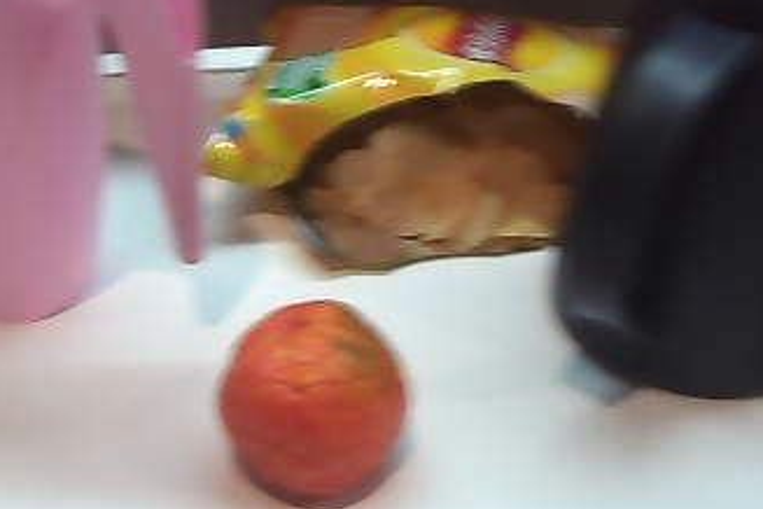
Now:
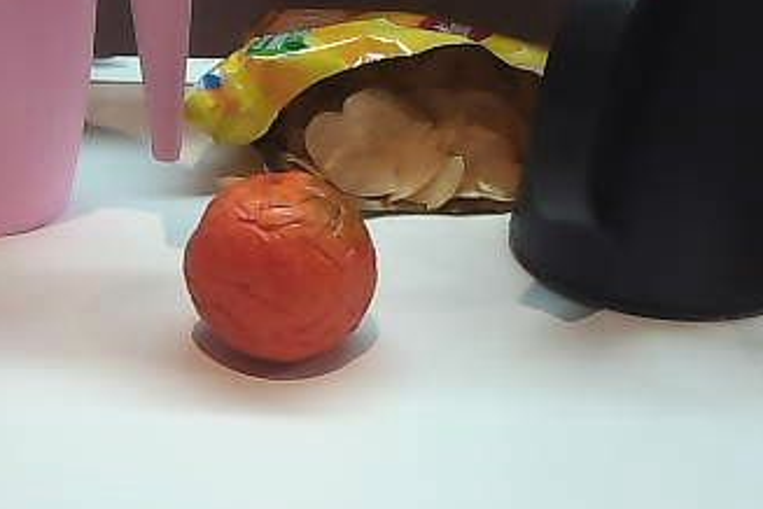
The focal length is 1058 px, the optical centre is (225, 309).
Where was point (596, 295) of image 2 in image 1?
[638, 373]
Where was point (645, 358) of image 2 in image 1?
[689, 457]
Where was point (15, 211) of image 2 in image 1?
[43, 298]
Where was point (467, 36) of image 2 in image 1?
[500, 59]
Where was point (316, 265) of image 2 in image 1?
[346, 422]
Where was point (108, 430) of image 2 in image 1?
out of view
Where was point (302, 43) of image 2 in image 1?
[322, 78]
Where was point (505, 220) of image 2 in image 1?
[544, 260]
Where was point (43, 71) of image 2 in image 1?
[55, 176]
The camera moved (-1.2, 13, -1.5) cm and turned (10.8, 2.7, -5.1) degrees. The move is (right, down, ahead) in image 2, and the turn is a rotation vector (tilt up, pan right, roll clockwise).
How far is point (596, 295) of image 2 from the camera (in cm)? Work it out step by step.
Match in image 1: (638, 373)
Lens distortion: small
Corrected for the turn = (638, 373) rotated by (-10.8, -2.7, 5.1) degrees = (578, 610)
Shift in y = 610 - 295 = 315 px
Pixels from centre = 610 - 309 = 301 px
Depth = (focal length * move down - pixels from centre * move ahead) / shift = (1058 * 13 - 301 * (-1.5)) / 315 = (13754 - (-451.5)) / 315 = 14205.5 / 315 = 45.1 cm
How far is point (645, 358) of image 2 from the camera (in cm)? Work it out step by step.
Match in image 1: (689, 457)
Lens distortion: small
Corrected for the turn = (689, 457) rotated by (-10.8, -2.7, 5.1) degrees = (627, 704)
Shift in y = 704 - 358 = 346 px
Pixels from centre = 704 - 309 = 395 px
Depth = (focal length * move down - pixels from centre * move ahead) / shift = (1058 * 13 - 395 * (-1.5)) / 346 = (13754 - (-592.5)) / 346 = 14346.5 / 346 = 41.5 cm
